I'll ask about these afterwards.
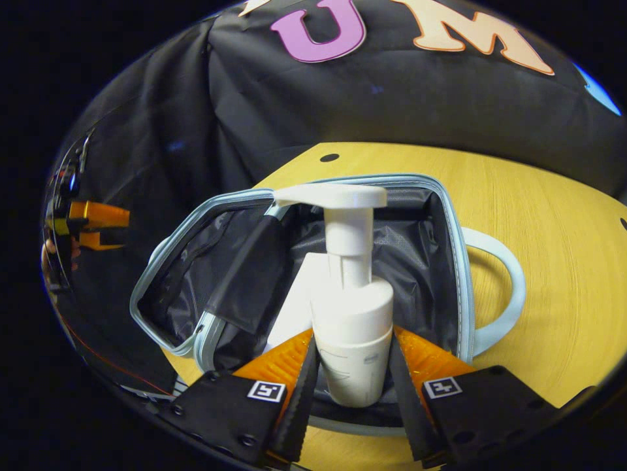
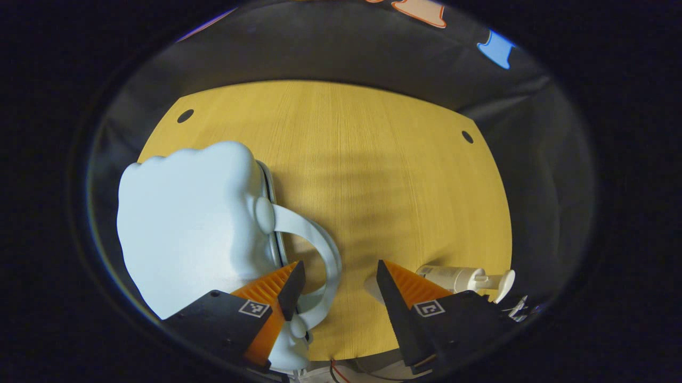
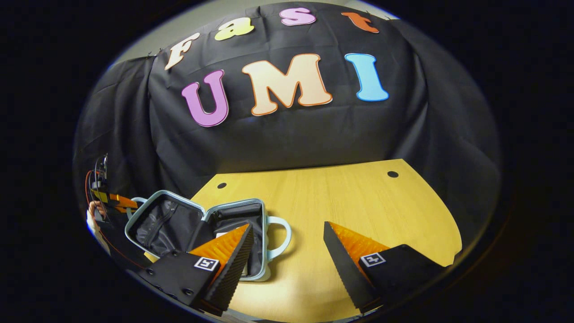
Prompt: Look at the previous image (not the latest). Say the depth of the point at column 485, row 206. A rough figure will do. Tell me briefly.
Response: Depth: 35 cm.

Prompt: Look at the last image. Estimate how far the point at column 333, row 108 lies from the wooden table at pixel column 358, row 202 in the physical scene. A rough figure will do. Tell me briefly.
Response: Estimated: 46 cm.

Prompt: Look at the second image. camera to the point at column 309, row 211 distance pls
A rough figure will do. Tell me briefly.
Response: Estimated at 25 cm.

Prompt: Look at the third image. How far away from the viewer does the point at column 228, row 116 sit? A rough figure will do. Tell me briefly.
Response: Roughly 63 cm.

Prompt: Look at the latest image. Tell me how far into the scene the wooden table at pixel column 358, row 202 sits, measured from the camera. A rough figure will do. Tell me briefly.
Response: Roughly 47 cm.

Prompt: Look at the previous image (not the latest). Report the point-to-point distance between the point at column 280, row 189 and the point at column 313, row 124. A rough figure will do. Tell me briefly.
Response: Looks like 16 cm.

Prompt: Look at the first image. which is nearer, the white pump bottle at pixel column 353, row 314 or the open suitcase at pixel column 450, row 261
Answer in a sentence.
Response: It's the white pump bottle.

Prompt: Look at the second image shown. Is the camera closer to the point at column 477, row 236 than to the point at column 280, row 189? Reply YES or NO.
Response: NO

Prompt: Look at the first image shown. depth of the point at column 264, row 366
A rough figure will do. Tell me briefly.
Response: Around 9 cm.

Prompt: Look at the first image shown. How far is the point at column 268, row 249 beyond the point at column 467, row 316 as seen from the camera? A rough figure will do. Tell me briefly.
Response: Close to 16 cm.

